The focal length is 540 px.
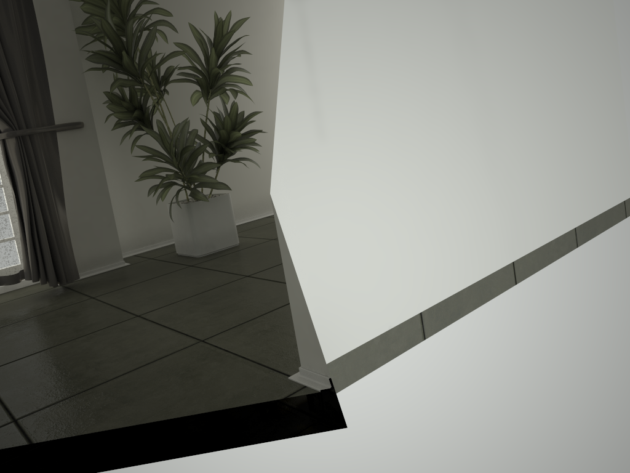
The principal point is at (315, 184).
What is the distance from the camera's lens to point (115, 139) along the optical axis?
3920 mm

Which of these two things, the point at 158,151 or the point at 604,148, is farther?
the point at 158,151

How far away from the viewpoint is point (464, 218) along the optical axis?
2.06m

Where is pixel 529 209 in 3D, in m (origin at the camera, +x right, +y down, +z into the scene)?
(0.93, 0.10, 2.37)

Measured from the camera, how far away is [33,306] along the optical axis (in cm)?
292

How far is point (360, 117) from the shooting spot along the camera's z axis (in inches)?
67.6

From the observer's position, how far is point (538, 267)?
240cm

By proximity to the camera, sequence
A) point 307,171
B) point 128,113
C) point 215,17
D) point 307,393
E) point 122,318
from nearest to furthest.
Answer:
point 307,393, point 307,171, point 122,318, point 128,113, point 215,17

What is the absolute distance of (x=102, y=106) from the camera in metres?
3.86

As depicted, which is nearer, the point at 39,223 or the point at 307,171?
the point at 307,171

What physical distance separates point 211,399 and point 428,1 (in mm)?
1501

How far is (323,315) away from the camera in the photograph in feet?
5.23

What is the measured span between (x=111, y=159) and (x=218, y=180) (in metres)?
0.89

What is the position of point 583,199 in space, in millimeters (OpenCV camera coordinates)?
(1337, 70, 2705)

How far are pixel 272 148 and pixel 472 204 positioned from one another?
9.56ft

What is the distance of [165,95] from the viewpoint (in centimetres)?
418

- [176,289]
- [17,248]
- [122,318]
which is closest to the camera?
[122,318]

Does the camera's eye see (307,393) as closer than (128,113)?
Yes

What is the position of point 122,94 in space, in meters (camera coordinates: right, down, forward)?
(-1.25, -0.59, 3.54)

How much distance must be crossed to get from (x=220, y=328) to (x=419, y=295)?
0.76 metres

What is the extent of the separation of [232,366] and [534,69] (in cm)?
181

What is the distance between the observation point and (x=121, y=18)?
3532mm

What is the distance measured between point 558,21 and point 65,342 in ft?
8.62
